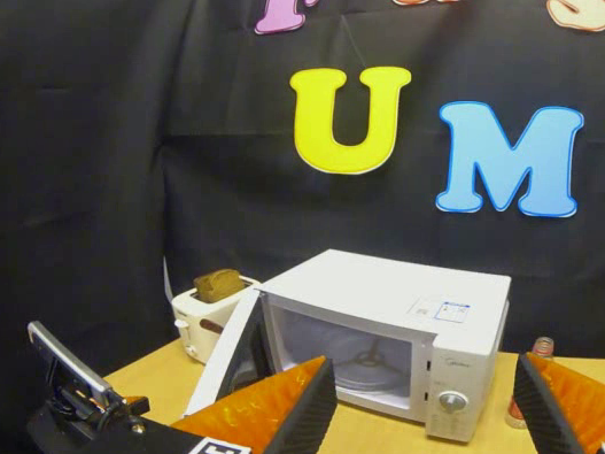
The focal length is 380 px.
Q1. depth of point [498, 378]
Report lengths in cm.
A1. 60.9 cm

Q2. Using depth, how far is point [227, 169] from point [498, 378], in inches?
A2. 36.2 in

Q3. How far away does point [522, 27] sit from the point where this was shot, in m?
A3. 0.658 m

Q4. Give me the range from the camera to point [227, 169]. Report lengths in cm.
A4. 105.6 cm

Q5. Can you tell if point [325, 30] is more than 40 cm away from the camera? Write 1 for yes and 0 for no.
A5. 1

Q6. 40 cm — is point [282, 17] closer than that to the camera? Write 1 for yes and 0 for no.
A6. 0

